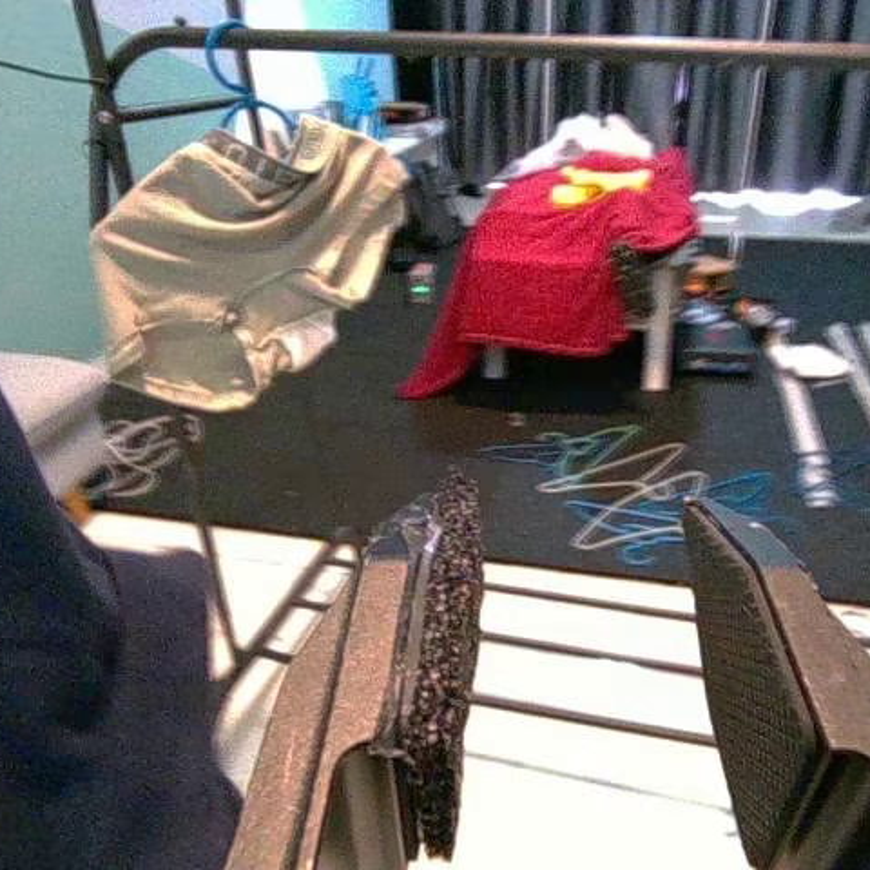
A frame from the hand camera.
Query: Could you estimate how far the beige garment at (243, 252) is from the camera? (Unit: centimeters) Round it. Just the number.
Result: 67
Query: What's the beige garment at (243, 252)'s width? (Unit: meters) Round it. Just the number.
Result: 0.22
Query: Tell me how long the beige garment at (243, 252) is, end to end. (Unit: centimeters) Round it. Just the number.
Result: 32
